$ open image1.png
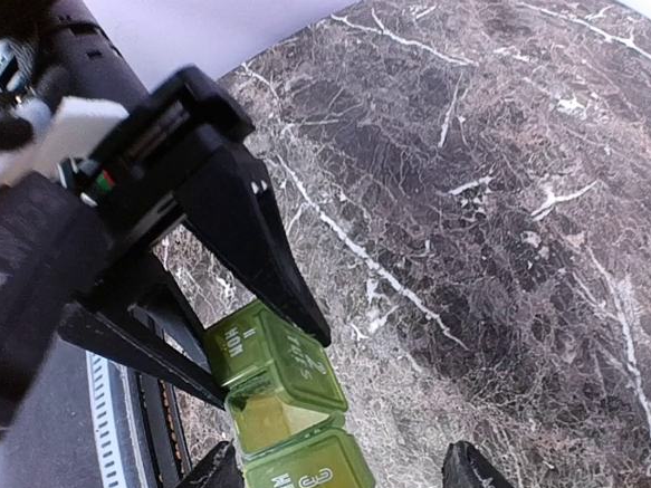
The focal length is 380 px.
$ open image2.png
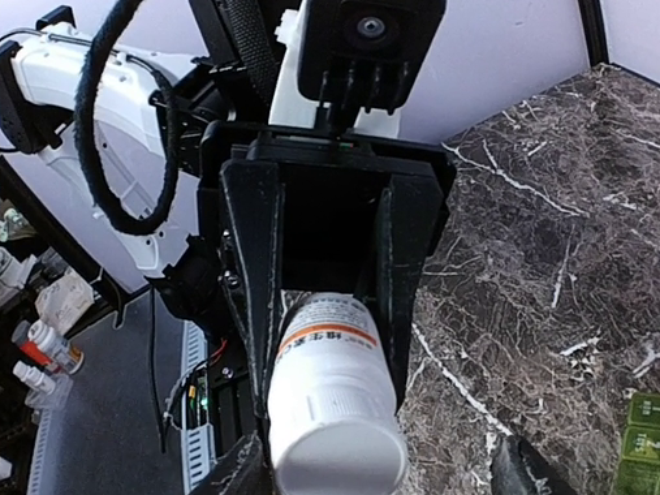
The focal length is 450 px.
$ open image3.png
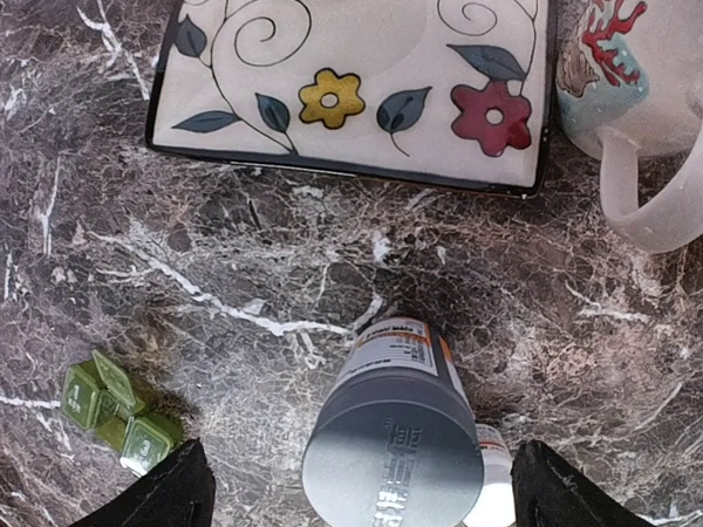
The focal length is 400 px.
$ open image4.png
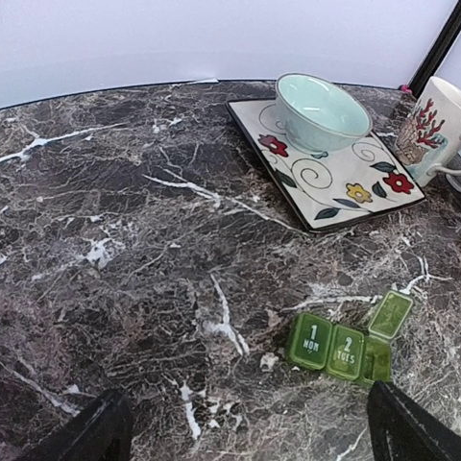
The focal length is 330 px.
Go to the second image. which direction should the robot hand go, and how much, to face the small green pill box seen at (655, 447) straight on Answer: 8.1 inches right and 6.8 inches down, roughly.
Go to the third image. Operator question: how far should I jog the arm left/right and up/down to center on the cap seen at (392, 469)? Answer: Move the gripper 0.3 inches right and 0.2 inches down.
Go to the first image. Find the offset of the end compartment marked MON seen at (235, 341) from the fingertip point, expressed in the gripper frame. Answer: Head 1.7 inches left, 0.0 inches up and 2.2 inches forward.
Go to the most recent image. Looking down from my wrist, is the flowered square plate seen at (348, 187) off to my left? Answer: nope
